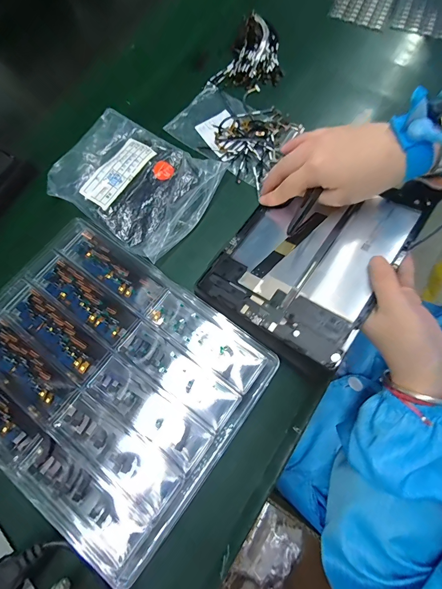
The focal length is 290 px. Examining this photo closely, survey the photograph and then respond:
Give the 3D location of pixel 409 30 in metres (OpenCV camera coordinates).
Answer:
(0.277, -0.389, 0.431)

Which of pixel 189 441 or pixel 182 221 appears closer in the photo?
pixel 189 441

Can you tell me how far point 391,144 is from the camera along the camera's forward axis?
9.25 inches

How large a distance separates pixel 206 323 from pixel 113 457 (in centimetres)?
14.6

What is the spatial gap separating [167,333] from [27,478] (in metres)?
0.17

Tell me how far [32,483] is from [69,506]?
3.7 centimetres

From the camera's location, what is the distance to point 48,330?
0.984 feet

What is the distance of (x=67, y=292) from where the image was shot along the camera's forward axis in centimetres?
31.0

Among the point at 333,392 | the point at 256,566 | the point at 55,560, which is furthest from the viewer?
the point at 256,566

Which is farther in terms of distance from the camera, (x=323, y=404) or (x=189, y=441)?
(x=323, y=404)

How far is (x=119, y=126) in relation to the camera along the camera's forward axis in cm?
36.3

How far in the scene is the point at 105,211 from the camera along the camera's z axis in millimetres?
333

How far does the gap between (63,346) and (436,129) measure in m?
0.37

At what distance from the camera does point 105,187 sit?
0.34 m

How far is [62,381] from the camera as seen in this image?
28.2 cm

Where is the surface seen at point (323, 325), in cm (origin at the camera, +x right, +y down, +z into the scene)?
(8.6, 2.6, 24.7)

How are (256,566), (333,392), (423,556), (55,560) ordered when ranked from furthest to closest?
(256,566) → (333,392) → (55,560) → (423,556)

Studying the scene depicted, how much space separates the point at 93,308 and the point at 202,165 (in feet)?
0.68

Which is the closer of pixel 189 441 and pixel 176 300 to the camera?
pixel 189 441

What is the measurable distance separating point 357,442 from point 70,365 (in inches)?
10.96

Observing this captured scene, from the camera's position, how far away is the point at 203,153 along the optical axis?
1.225ft

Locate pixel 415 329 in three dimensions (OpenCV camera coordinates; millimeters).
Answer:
(153, 27, 231)

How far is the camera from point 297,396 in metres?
0.29
